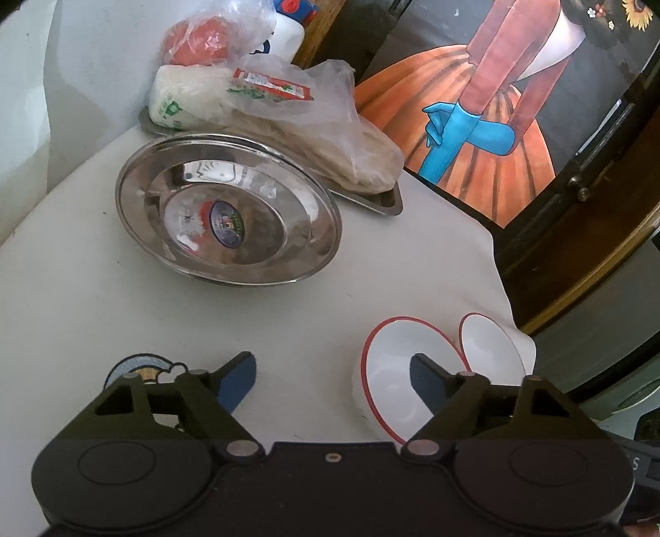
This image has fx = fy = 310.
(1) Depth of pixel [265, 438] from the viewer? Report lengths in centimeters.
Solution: around 14.5 centimeters
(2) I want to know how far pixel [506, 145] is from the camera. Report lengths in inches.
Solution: around 25.7 inches
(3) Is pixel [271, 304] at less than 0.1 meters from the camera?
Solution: no
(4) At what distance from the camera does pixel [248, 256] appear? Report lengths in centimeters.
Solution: around 19.8 centimeters
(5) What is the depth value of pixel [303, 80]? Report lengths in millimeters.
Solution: around 285 millimeters
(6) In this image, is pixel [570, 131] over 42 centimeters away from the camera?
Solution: yes
